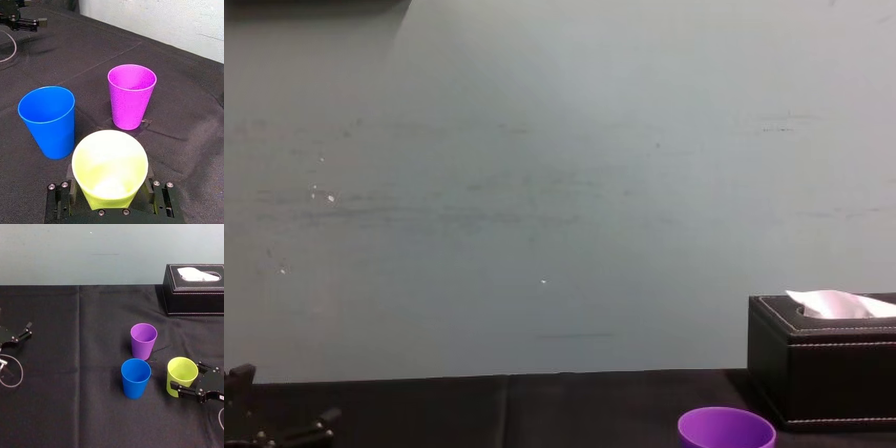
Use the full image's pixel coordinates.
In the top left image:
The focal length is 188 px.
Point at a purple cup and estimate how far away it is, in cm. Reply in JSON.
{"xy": [131, 94], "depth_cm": 22.8}
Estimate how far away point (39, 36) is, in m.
0.563
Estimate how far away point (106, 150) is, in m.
0.181
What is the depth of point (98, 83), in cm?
38.1
